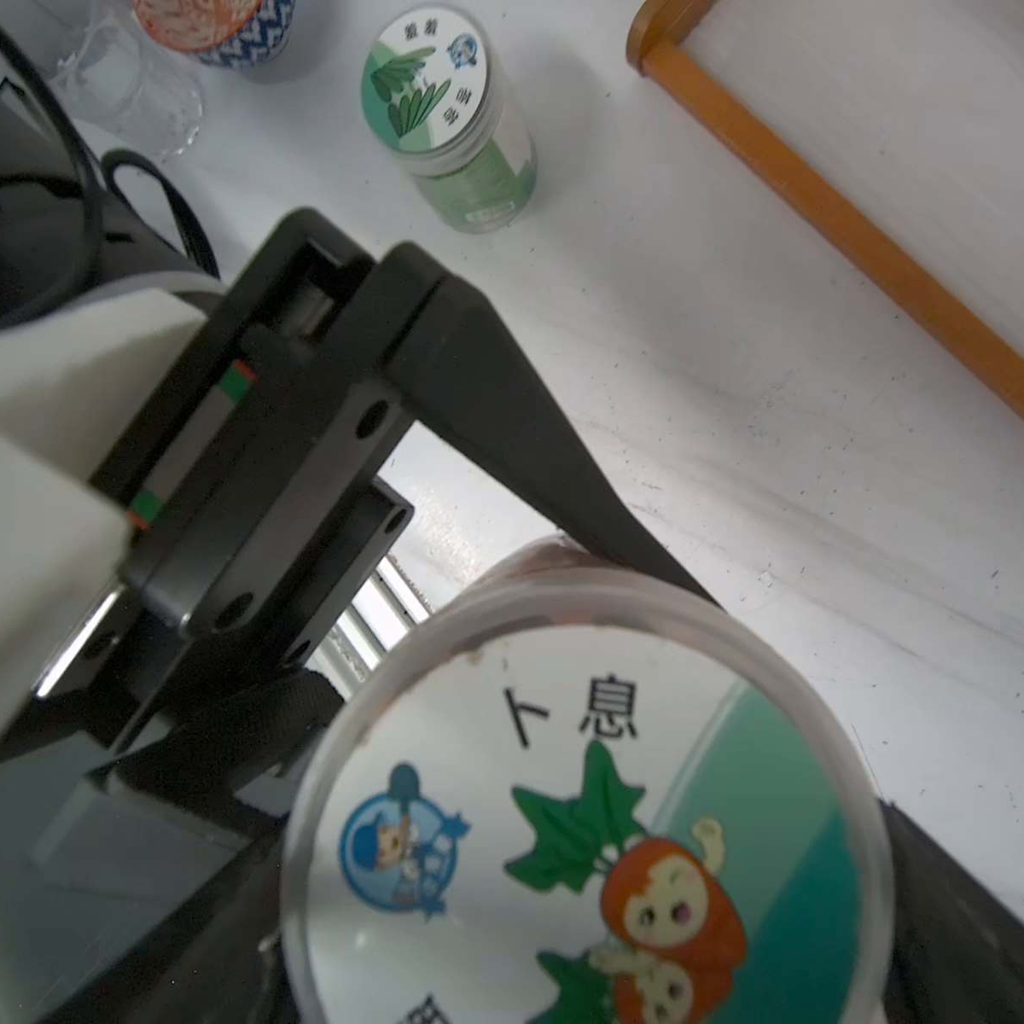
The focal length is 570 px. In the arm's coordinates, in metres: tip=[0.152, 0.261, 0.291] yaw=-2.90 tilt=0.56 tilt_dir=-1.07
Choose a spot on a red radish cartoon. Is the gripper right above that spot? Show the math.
Red radish cartoon: at (597, 825)
Where the gripper would land: (598, 839)
Error right in the image ~ 0.003 m
Error up in the image ~ 0.014 m
Image right, in the arm's axes = (cos(yaw), sin(yaw)) = (cos(-2.90), sin(-2.90)) = (-0.971, -0.239)
Image up, in the arm's axes = (-sin(yaw), cos(yaw)) = (0.239, -0.971)
Move = error right * image right + error up * image up = 0.003 * (-0.971, -0.239) + 0.014 * (0.239, -0.971) = (0.000, -0.014) m
Goal = tip + move = (0.152, 0.261) + (0.000, -0.014) = (0.152, 0.247) m
Distance to move = sqrt(0.000**2 + (-0.014)**2) = 0.014 m
Lined up (within 0.02 m)? 0.014 < 0.02, so yes
